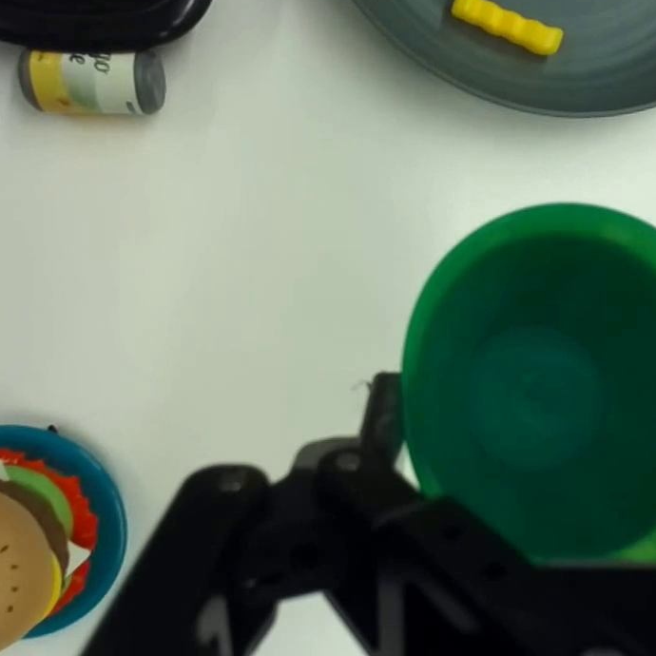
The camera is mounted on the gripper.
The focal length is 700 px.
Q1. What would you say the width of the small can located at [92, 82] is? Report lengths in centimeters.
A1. 2.6 cm

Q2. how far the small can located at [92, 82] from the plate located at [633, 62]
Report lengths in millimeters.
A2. 246 mm

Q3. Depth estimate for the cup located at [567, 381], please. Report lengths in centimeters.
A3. 18.6 cm

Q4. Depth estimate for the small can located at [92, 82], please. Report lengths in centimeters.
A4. 29.2 cm

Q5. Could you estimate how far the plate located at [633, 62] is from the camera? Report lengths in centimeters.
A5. 33.8 cm

